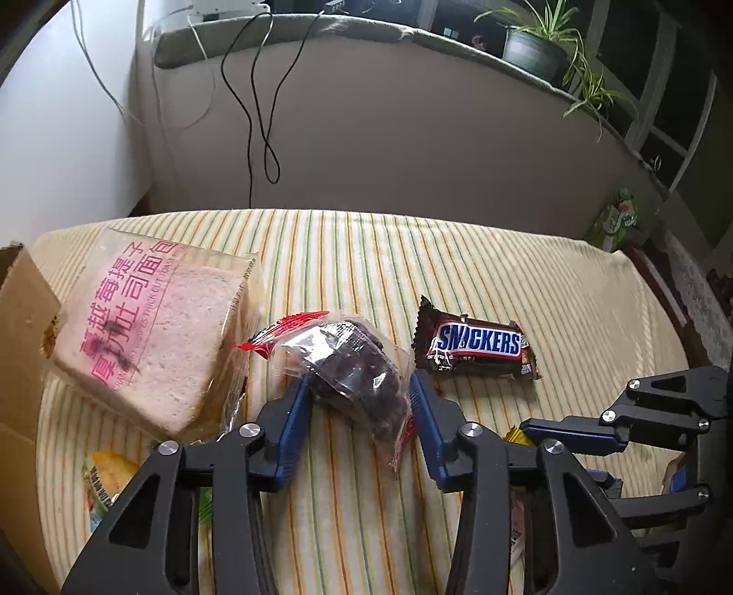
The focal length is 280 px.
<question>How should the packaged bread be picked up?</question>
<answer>Grip gently to avoid squashing it.</answer>
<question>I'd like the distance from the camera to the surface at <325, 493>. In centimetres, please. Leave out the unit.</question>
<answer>9.6</answer>
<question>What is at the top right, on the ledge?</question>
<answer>It is a potted plant with long, thin green leaves.</answer>
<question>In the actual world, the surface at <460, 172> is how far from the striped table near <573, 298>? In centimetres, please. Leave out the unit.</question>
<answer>39.8</answer>
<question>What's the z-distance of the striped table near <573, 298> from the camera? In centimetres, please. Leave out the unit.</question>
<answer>19.8</answer>
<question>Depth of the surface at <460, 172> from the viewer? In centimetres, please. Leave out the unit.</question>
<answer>49.9</answer>
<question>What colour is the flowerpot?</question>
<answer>The flowerpot is grey.</answer>
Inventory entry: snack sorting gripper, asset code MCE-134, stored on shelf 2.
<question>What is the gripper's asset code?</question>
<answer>The gripper's asset code is MCE-134.</answer>
